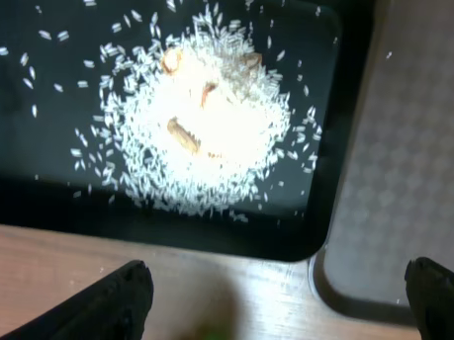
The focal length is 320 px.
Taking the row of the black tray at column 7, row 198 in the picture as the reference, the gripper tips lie below it.
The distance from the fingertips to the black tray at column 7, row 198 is 244 millimetres.
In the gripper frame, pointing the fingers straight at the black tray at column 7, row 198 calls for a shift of 200 millimetres left and 55 millimetres down.
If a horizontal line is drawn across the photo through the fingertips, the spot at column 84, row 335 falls below it.
